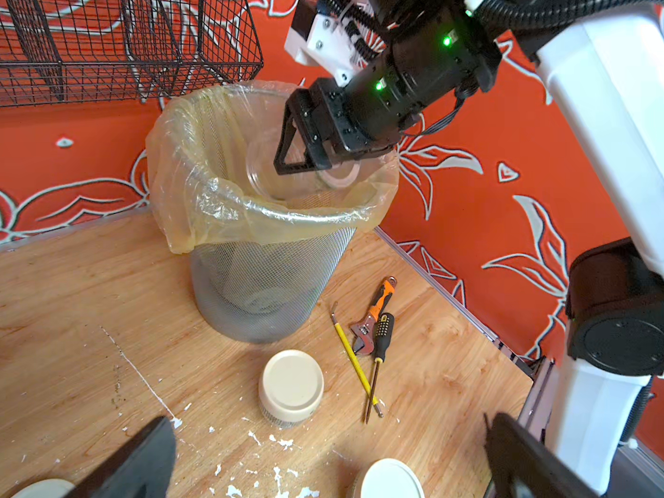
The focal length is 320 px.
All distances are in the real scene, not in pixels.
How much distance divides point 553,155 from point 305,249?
1.644 ft

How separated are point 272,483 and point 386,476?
145 mm

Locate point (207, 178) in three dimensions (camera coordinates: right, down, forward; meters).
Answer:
(-0.116, -0.062, 0.295)

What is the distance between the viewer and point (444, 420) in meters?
0.527

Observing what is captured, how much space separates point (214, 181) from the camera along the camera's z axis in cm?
29.5

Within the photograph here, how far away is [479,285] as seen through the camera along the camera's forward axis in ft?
2.480

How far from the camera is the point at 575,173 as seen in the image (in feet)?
1.845

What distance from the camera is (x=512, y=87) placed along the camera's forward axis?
585 millimetres

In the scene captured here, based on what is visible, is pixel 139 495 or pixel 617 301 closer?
pixel 139 495

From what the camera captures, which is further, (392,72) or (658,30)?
(392,72)

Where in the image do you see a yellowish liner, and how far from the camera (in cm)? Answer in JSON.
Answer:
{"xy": [211, 202], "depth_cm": 29.6}

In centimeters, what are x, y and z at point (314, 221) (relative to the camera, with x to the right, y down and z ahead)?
(-1.8, -2.6, 31.6)

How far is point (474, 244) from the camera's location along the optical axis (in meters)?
0.732

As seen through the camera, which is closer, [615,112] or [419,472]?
[615,112]

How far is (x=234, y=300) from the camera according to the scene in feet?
1.547

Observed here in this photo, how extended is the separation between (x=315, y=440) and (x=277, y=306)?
184 mm

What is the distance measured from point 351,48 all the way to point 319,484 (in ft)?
1.580

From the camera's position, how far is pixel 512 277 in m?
0.698
